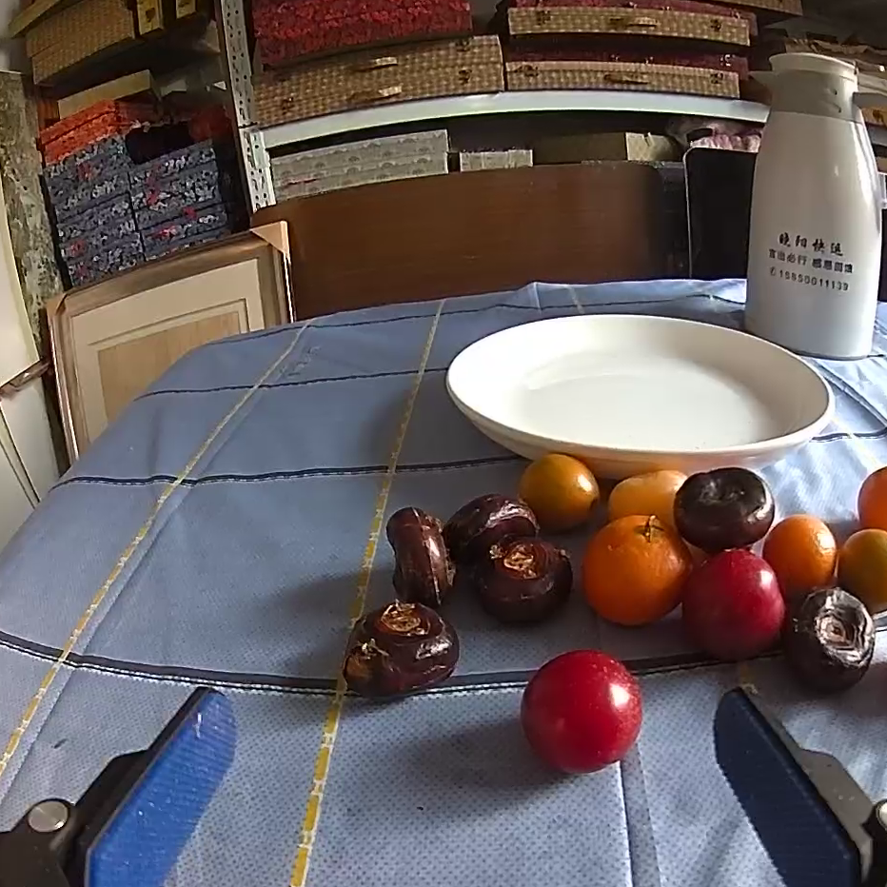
(1) Could you work out the distance between the white jug at 817,193 and the white plate at 632,395 (centimetres)?
Solution: 28.2
(2) Which has more distance from the camera: the orange at 637,562 or the red fruit at 579,713?
Solution: orange
(3) Set the gripper width for the orange at 637,562: how wide is it (centimetres)?
Solution: 4.1
